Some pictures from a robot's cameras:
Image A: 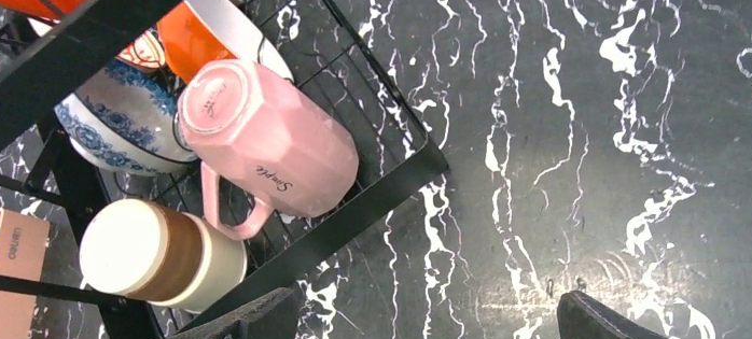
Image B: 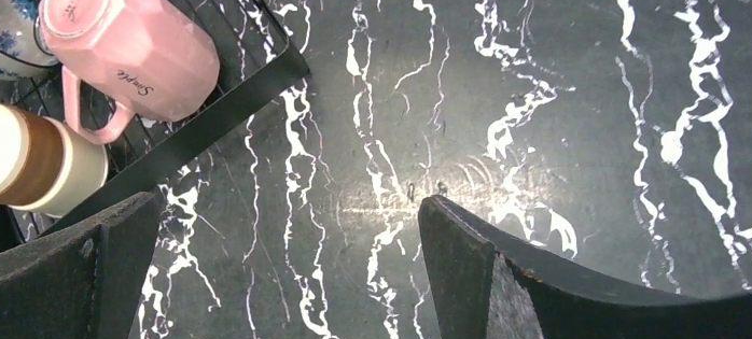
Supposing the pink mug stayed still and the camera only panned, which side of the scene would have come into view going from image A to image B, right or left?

Right

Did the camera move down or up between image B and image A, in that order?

Up

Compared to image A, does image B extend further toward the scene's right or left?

Right

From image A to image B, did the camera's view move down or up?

Down

